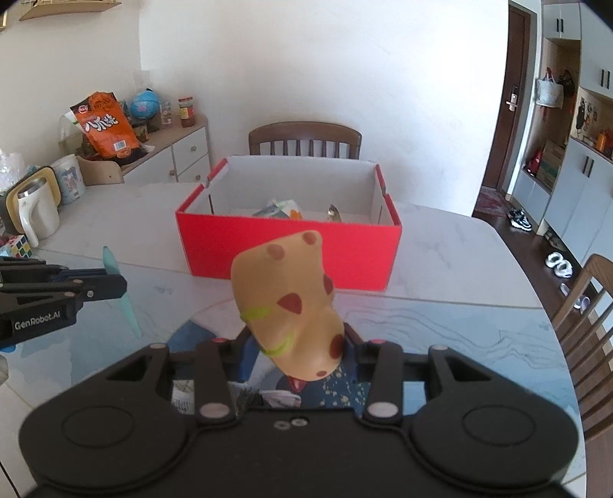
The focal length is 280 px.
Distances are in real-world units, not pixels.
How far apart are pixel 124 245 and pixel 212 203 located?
0.639 ft

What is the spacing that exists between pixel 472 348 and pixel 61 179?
3.228 ft

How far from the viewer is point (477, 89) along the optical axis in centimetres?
83.8

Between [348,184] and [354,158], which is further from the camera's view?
[354,158]

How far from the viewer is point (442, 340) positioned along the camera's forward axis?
12.38 inches

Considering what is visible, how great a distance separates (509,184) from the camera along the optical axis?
2299 mm

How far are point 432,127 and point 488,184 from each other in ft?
7.12

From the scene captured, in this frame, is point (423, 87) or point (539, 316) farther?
point (423, 87)

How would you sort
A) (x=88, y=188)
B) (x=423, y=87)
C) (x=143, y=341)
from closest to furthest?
(x=143, y=341) → (x=88, y=188) → (x=423, y=87)

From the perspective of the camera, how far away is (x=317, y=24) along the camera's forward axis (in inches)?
32.00

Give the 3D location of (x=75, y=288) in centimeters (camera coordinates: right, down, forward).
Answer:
(-14.7, 1.7, 14.5)

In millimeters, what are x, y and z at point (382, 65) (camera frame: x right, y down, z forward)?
(325, -767, 882)

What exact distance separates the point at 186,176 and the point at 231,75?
0.48 m

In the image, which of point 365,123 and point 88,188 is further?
point 365,123

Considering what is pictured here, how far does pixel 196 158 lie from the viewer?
1113 mm

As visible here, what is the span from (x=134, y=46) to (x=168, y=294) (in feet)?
4.26

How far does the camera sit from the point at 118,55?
81.1 cm

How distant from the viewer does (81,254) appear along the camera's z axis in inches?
17.26

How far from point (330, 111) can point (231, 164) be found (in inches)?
29.67

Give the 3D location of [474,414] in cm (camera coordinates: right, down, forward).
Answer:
(4.0, 3.5, 4.9)

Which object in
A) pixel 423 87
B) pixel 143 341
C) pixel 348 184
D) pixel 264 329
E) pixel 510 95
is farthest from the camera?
pixel 510 95

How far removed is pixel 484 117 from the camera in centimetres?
90.6

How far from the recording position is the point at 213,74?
39.09 inches
